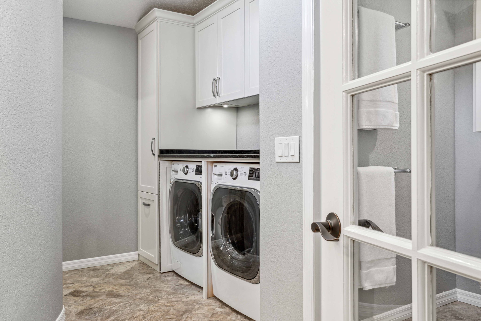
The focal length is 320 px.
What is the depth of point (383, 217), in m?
0.796
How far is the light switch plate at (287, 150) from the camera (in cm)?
124.0
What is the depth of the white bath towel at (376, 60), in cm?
78.6
